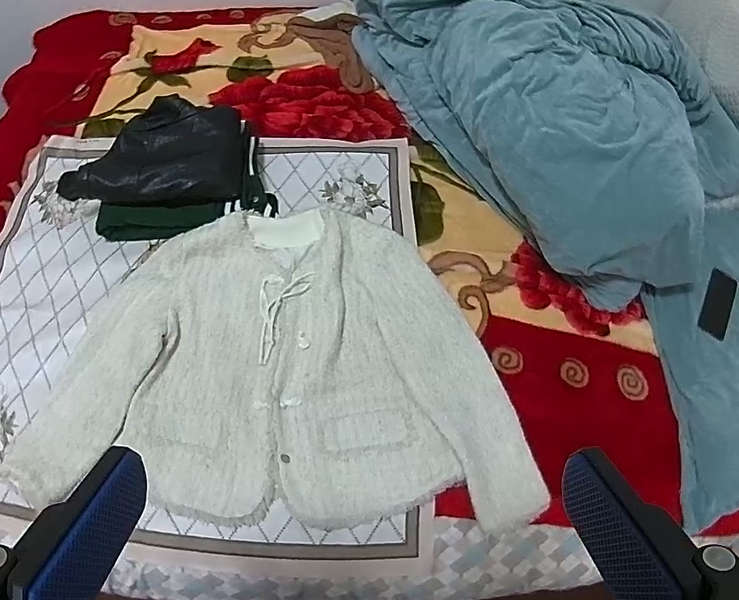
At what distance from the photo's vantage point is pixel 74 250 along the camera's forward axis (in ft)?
3.400

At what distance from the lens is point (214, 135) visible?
1.078 metres

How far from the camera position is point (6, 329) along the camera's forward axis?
0.910 meters

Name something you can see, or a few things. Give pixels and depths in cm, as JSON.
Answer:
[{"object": "cream cardigan", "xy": [277, 382], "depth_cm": 96.0}, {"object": "teal duvet", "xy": [562, 147], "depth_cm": 98.0}, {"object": "dark phone", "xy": [719, 301], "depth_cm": 102.9}, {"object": "folded dark green garment", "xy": [149, 224], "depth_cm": 104.3}, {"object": "bed", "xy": [562, 568], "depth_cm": 80.4}, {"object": "black jacket", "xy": [162, 164], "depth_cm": 103.2}]

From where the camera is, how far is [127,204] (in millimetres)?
1027

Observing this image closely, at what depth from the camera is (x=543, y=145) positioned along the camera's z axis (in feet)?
3.270

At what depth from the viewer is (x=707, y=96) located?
1109mm

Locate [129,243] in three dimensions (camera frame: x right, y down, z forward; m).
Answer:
(-0.563, -0.133, 1.071)

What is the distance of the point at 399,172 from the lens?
125.9 cm

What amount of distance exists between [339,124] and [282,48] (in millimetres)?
409

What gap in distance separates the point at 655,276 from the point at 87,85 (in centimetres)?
170.3

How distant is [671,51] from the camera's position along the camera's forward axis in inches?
41.08

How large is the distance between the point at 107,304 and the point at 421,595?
87.7 cm

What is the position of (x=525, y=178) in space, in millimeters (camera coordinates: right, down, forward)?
(345, -269, 1039)

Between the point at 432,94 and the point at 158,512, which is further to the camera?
the point at 432,94

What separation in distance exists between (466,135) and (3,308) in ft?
3.978

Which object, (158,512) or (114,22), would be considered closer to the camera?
(158,512)
